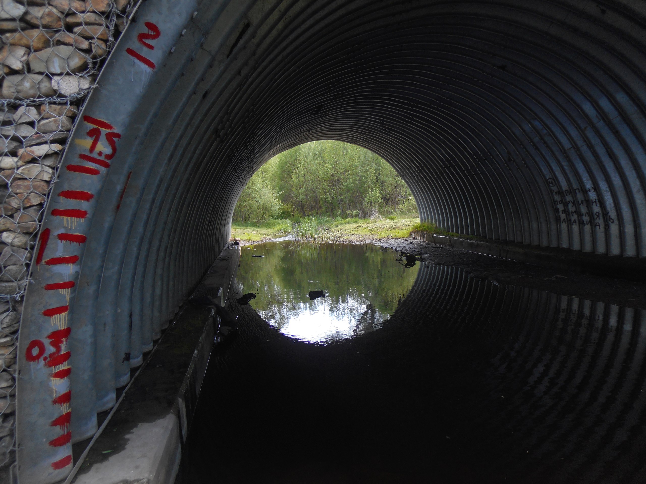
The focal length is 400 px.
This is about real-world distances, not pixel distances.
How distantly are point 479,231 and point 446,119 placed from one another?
4.91 meters

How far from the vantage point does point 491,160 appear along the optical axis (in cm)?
1245

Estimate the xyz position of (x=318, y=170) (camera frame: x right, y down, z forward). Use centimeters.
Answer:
(-42, -674, 3731)

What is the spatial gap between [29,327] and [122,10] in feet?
6.15

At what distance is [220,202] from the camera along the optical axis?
37.1 ft

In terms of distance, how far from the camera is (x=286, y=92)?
8.01m

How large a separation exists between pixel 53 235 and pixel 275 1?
3.06 meters

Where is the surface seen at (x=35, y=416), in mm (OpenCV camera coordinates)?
(-1618, 983, 2232)

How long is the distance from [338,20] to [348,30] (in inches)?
29.1

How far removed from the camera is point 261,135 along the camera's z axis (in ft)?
34.0

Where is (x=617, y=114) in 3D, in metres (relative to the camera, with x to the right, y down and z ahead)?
(6.15, -2.66, 8.27)

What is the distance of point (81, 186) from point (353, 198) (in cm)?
3513

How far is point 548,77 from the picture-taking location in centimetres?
877

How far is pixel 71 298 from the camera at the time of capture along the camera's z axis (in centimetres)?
232

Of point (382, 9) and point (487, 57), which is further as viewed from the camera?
point (487, 57)

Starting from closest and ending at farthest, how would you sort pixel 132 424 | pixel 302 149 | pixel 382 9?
pixel 132 424 < pixel 382 9 < pixel 302 149

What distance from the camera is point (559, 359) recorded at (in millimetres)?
5074

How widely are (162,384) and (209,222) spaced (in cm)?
641

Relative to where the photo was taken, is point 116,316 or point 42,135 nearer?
point 42,135

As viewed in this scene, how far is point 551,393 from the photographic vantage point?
13.7ft

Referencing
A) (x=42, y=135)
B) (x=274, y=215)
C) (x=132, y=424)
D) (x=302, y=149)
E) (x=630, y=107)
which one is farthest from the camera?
(x=302, y=149)

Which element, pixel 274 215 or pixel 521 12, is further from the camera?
pixel 274 215

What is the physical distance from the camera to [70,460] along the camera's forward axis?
2.34m
